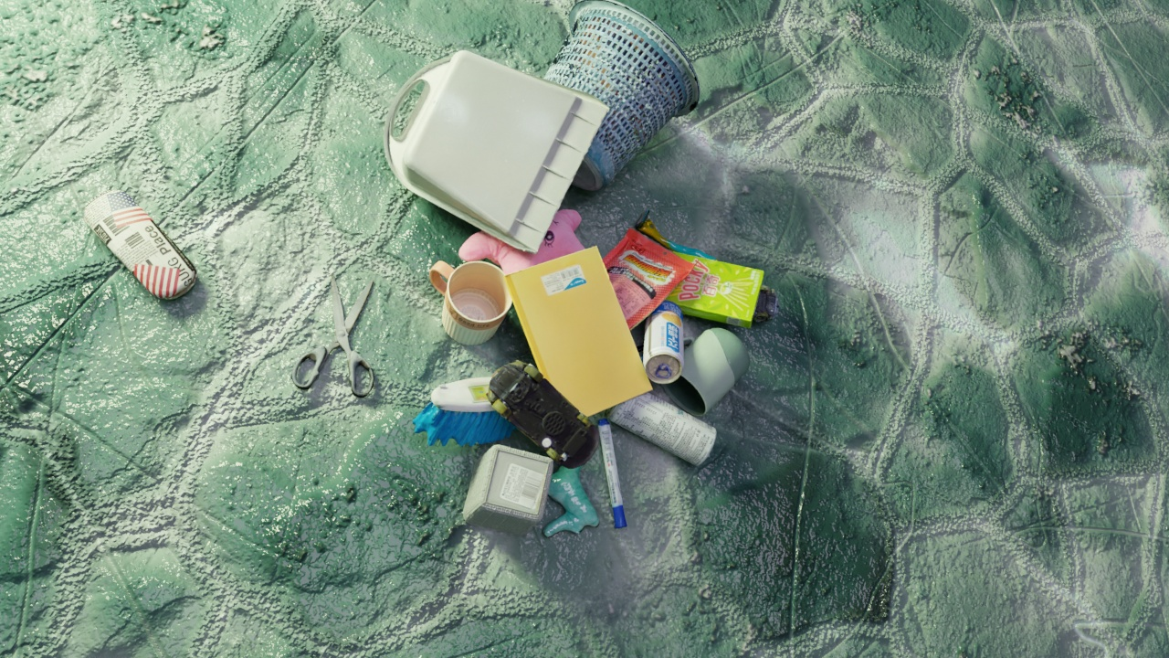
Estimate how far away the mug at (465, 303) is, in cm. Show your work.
Edges: (470, 261), (470, 345)
Physical span parallel to the image plane: about 11.0 cm
Span in the image = 345 - 261 = 84 px
Focal length: about 840 px
Depth = focal length * physical span / span in the image = 840 * 11.0 / 84 = 110.0 cm
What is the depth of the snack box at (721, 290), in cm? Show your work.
Edges: (668, 295), (754, 313)
Physical span parallel to the image plane: about 12.7 cm
Span in the image = sqrt((754 - 668)^2 + (313 - 295)^2) = 88 px
Depth = focal length * physical span / span in the image = 840 * 12.7 / 88 = 121.2 cm
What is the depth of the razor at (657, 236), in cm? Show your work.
Edges: (645, 210), (714, 259)
Physical span parallel to the image plane: about 12.6 cm
Span in the image = sqrt((714 - 645)^2 + (259 - 210)^2) = 85 px
Depth = focal length * physical span / span in the image = 840 * 12.6 / 85 = 124.5 cm
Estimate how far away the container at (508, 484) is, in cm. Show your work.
Edges: (519, 449), (499, 530)
Physical span parallel to the image plane: about 10.3 cm
Span in the image = sqrt((519 - 499)^2 + (530 - 449)^2) = 83 px
Depth = focal length * physical span / span in the image = 840 * 10.3 / 83 = 104.2 cm
